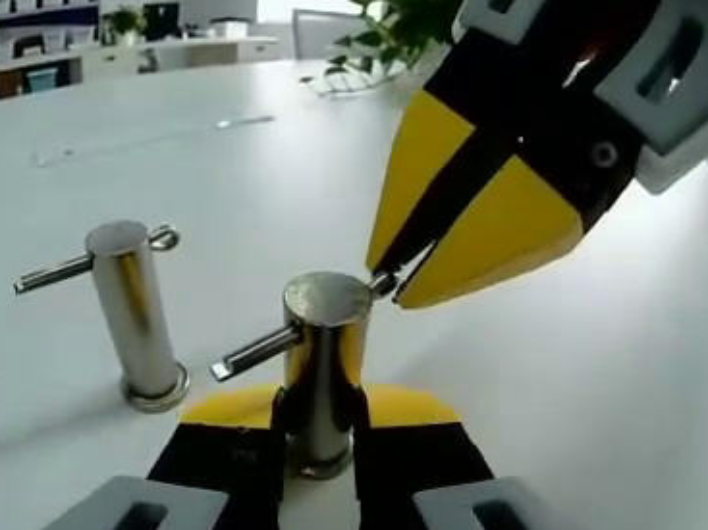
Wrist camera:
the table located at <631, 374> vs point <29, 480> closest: point <29, 480>
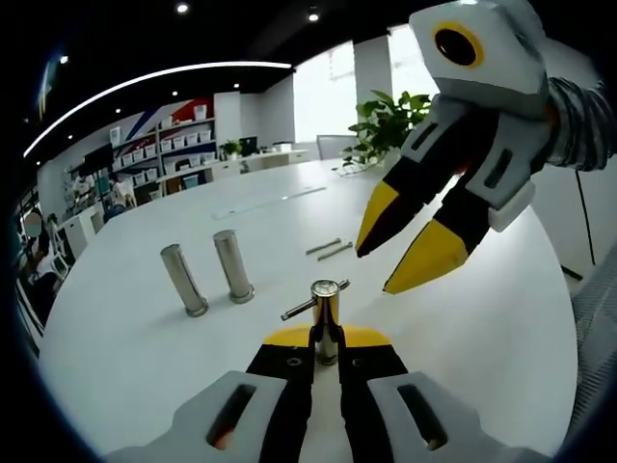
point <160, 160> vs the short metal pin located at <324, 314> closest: short metal pin located at <324, 314>
